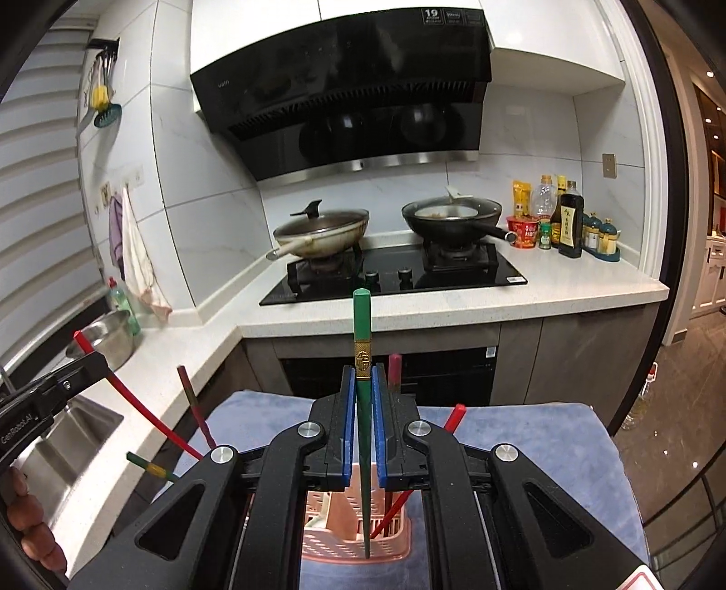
Estimate how far from the lens pixel <365, 186> is. Give it in mm.
1067 millimetres.
How far does the camera sit from pixel <206, 157> in mm?
738 millimetres.
Find the distance between pixel <469, 223> and the camera. Give it in mm.
703 millimetres.
Is pixel <333, 114> or is pixel <402, 174> the farther one from the camera?
Pixel <402, 174>.
How far off is pixel <373, 94> from whoever took this picture in mm?
689 millimetres.
Let me know the depth of pixel <518, 250>. Give it in mm.
919 millimetres.
Let me check the distance from pixel <518, 250> to pixel <365, 186>. Give it in mm.
645 millimetres.
